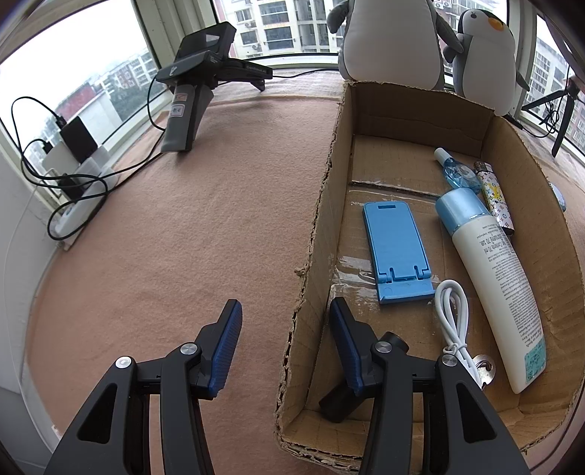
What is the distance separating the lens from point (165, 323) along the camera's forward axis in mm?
137

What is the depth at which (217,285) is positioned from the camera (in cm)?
14.9

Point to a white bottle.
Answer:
(492, 281)

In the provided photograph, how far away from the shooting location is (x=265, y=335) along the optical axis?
0.13m

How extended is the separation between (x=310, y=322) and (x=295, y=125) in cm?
23.0

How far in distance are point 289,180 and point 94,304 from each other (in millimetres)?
221

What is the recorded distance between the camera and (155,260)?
6.62 inches

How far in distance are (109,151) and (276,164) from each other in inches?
12.69

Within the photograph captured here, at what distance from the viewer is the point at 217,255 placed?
163 mm

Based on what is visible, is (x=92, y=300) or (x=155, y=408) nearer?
(x=155, y=408)

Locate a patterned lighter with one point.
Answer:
(496, 198)

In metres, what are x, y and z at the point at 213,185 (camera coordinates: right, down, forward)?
(-0.075, -0.050, 0.207)

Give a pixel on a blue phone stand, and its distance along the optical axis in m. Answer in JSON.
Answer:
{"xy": [397, 251], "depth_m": 0.135}

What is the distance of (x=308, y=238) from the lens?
0.16m

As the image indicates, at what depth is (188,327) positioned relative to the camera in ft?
0.44

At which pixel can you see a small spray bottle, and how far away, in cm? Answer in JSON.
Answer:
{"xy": [457, 170], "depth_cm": 15.1}

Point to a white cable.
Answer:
(453, 318)

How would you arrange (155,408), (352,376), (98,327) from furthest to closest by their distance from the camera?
(98,327), (155,408), (352,376)

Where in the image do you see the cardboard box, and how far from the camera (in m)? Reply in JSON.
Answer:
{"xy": [321, 228], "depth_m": 0.095}

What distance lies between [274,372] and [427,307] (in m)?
0.10

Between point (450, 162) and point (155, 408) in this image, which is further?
point (450, 162)

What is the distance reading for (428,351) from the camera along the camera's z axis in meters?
0.10

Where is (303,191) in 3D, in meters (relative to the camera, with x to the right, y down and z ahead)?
(0.009, -0.038, 0.186)
